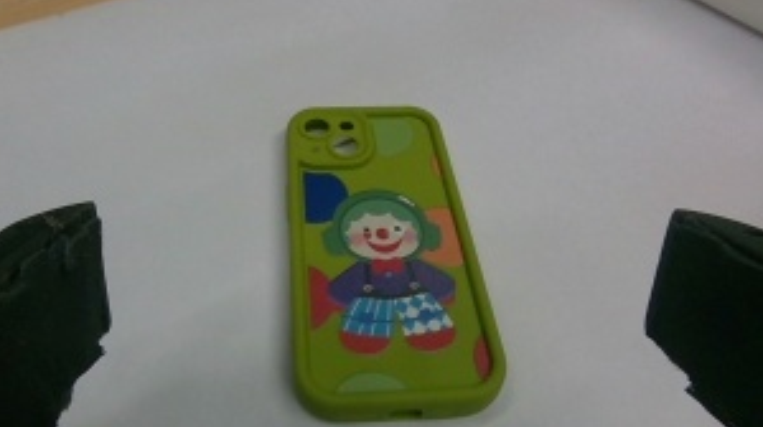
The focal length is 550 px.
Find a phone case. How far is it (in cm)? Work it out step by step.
Position in the image: (395, 329)
Edges: (290, 266), (475, 258)
Size in the image = √((475 − 290)² + (266 − 258)²) = 185 px
Actual size ≈ 7.4 cm
Distance from the camera = focal length × actual size ÷ size in the image = 550 × 7.4 ÷ 185 = 22.0 cm
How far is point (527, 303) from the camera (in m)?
0.222
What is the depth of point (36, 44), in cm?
32.2
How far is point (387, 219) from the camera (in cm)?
23.4
